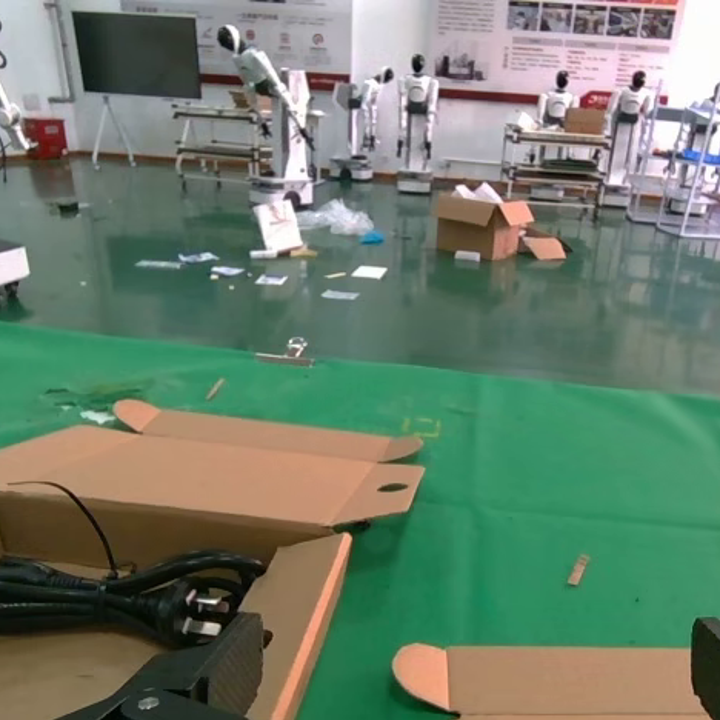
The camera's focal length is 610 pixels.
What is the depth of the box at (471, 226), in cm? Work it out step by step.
Physical size ≈ 55.0 cm
Opposite edges: (439, 223), (518, 232)
Size in the image = sqrt((518 - 439)^2 + (232 - 223)^2) = 80 px
Distance from the camera = focal length * physical size / size in the image = 610 * 55.0 / 80 = 419.4 cm
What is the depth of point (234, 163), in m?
5.638
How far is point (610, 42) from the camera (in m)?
5.217
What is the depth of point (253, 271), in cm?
358.7
